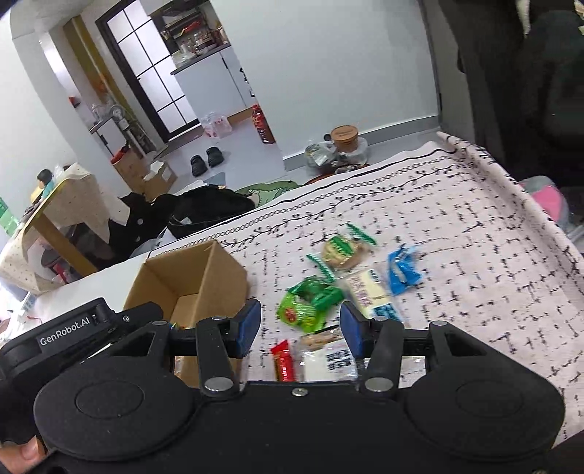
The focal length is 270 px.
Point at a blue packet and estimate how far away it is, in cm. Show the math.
Pixel: (401, 271)
Edges: (386, 273), (415, 266)
Span in the image = √((415 − 386)² + (273 − 266)²) = 30 px
Real span ≈ 3.4 cm
Depth = focal length × real span ÷ span in the image = 270 × 3.4 ÷ 30 = 30.6 cm
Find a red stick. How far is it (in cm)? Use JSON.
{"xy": [284, 359], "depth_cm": 27.8}
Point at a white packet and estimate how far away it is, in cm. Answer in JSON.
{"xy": [330, 359], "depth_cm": 25.5}
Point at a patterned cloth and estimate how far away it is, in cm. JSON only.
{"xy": [456, 225], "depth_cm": 31.8}
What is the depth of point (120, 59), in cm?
199.9
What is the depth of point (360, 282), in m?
0.301
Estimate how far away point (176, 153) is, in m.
2.438
